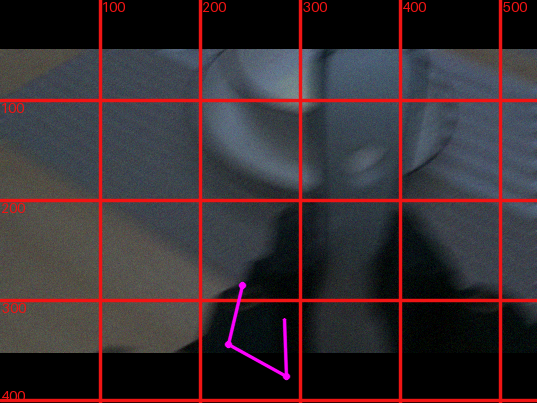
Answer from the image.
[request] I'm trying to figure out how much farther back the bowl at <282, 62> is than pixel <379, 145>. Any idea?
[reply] 207mm
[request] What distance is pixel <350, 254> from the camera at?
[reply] 89mm
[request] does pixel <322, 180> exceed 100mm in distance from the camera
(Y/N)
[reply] N
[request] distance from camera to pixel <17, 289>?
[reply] 234mm
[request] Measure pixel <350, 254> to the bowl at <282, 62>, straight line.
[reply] 225mm
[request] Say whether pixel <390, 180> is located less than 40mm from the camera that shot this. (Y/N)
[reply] N
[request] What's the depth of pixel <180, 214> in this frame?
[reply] 264mm
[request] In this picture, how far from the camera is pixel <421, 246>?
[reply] 80mm
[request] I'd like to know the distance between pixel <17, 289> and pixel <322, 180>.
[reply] 221mm
